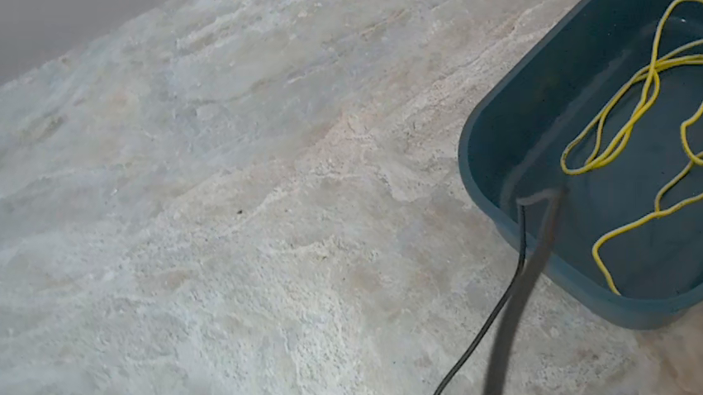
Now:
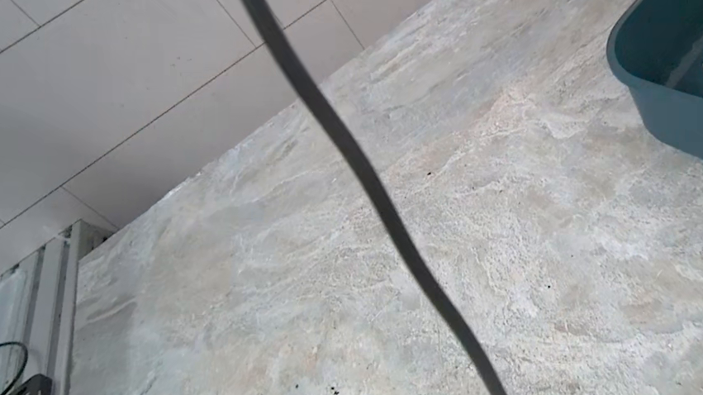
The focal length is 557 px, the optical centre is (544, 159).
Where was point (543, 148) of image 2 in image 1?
[379, 209]
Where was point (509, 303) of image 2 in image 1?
out of view
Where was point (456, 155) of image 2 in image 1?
[274, 194]
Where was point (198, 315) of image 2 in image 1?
out of view
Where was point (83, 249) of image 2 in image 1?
out of view
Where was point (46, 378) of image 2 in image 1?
out of view
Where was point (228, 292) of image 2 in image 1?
out of view
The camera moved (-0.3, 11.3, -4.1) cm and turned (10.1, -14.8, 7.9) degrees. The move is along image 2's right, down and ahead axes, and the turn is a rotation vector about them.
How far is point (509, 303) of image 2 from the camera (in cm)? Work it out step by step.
Match in image 1: out of view, so can't triangulate
Depth by eye ≈ 34.0 cm
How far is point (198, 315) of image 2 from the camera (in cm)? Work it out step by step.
Match in image 1: out of view, so can't triangulate
Depth by eye ≈ 43.9 cm
